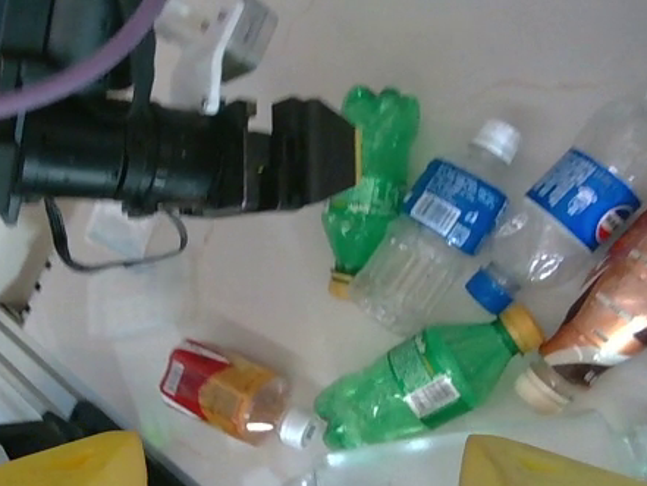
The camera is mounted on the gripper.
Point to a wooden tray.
Not in the image.
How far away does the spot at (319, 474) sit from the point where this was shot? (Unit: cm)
34.0 cm.
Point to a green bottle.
(430, 381)
